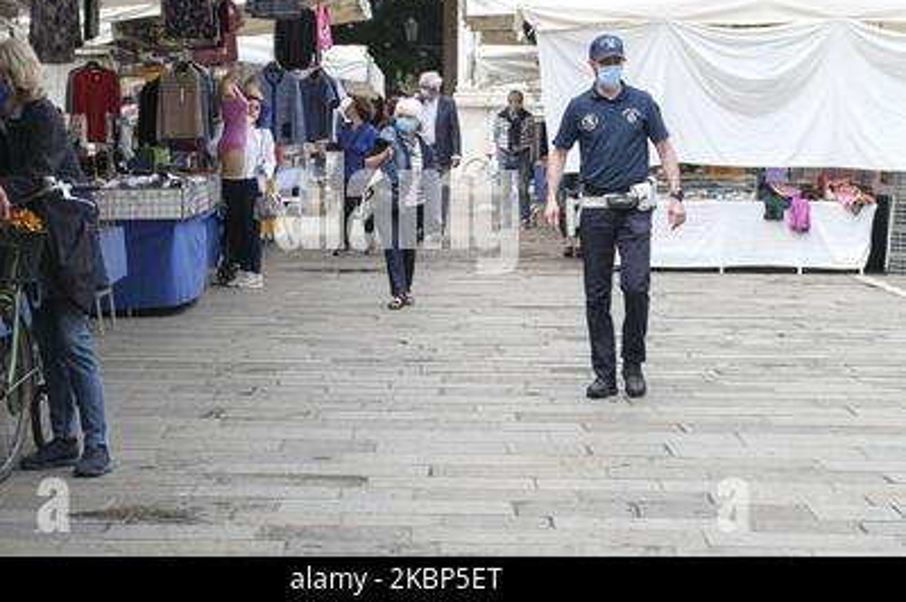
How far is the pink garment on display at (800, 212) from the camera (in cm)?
1476.6
